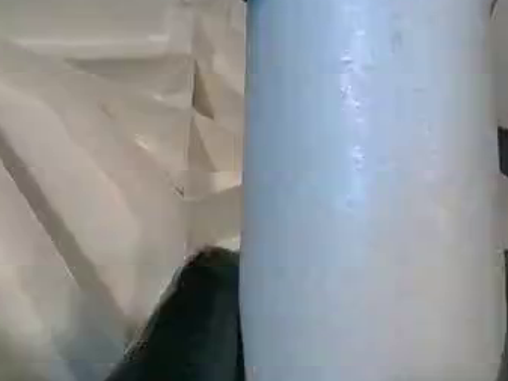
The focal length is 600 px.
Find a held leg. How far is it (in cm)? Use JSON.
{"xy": [370, 234], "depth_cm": 8.2}
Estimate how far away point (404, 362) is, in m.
0.08
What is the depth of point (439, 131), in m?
0.09
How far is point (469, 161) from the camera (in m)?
0.09
